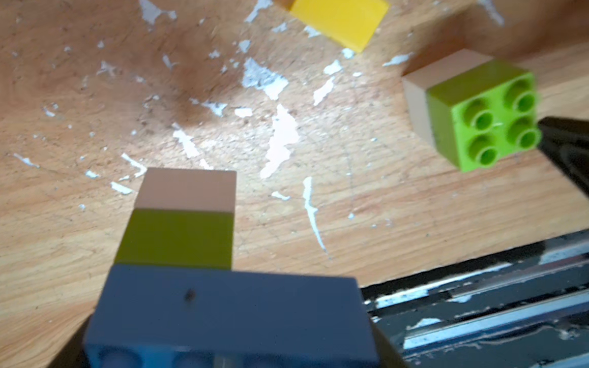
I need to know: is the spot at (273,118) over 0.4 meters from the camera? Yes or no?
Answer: No
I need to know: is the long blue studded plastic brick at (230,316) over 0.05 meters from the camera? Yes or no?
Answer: Yes
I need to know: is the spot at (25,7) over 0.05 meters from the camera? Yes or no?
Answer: Yes
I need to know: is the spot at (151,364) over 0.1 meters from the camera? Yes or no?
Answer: No
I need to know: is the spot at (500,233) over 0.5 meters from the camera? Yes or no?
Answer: No
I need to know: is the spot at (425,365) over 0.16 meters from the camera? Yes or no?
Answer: Yes
